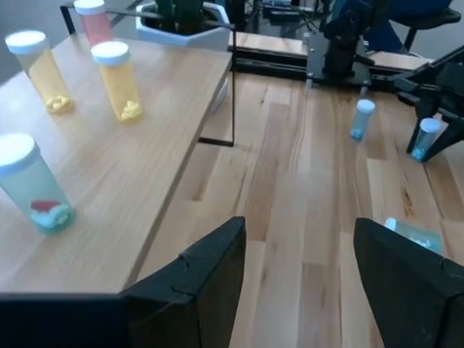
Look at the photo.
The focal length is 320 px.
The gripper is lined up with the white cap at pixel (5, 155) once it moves 14.6 centimetres to the left and 1.3 centimetres up.
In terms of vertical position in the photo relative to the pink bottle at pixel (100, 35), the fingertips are further down.
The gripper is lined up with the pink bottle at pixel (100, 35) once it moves 18.6 centimetres to the left and 8.2 centimetres up.
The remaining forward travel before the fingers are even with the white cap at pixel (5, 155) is 5.4 centimetres.
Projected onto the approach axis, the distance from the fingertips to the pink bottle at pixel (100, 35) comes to 24.2 centimetres.
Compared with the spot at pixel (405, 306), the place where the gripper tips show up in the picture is higher.
